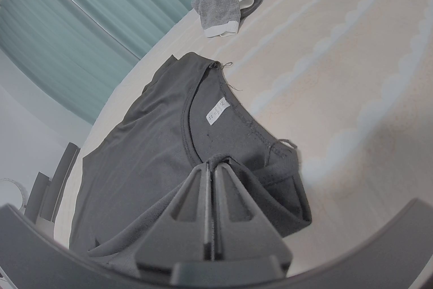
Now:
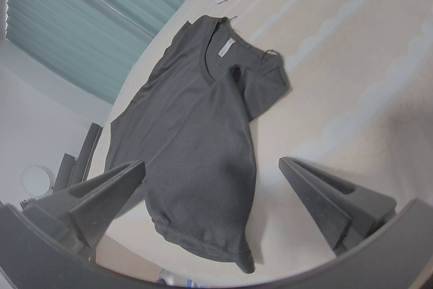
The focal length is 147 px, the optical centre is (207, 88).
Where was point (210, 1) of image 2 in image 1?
[200, 33]
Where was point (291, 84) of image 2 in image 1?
[311, 211]
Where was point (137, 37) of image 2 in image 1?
[123, 58]
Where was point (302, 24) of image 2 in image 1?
[331, 101]
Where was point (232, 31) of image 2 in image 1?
[225, 87]
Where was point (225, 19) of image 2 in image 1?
[217, 64]
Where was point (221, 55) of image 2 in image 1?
[210, 121]
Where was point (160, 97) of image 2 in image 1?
[133, 151]
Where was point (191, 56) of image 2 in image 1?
[173, 106]
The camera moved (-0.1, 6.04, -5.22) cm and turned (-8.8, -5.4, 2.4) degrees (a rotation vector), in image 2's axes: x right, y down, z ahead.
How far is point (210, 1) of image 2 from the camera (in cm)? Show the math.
Same point in image 1: (200, 33)
Lens distortion: too large to triangulate
Depth by eye ≈ 44.7 cm
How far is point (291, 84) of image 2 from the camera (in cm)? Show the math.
Same point in image 1: (311, 211)
Lens distortion: too large to triangulate
Depth by eye ≈ 11.3 cm
